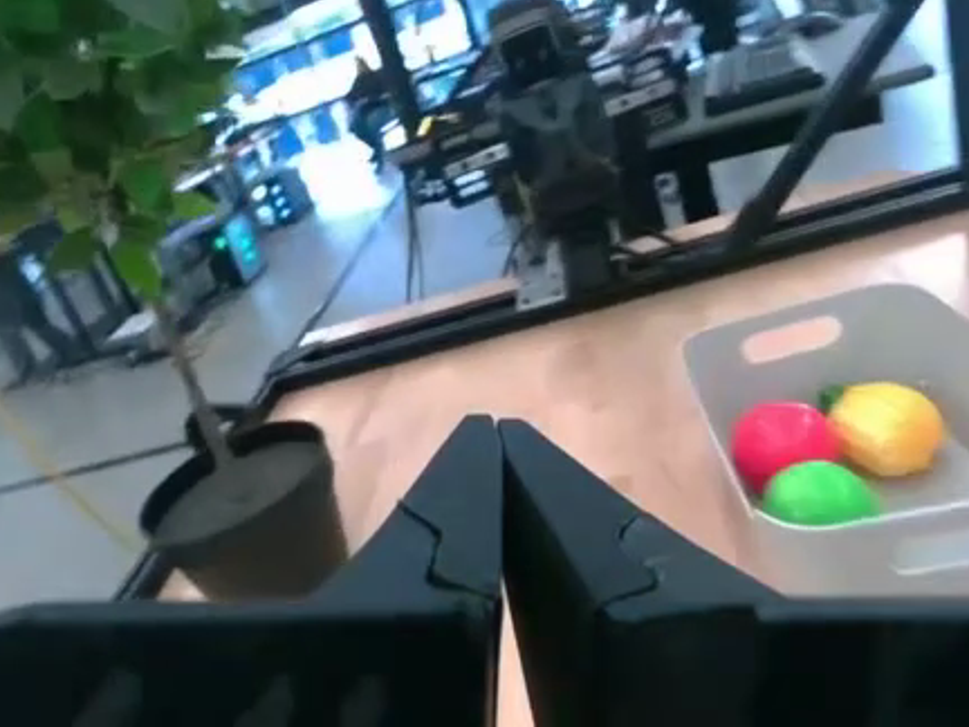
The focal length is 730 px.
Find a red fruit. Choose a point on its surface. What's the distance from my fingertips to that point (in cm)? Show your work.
Where the fingertips would meet: at (503, 457), depth: about 11.0 cm
Red fruit: at (781, 438), depth: about 38.3 cm
Ahead = object depth - fingertip depth = 38.3 - 11.0 = 27.3 cm
Right of the fingertips: about 17.3 cm
Down from the fingertips: about 3.8 cm
Distance = sqrt(ahead^2 + right^2 + down^2) = sqrt(27.3^2 + 17.3^2 + 3.8^2) = 32.5 cm
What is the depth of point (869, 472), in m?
0.380
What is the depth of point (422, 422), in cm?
63.6
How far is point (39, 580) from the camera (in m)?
2.360
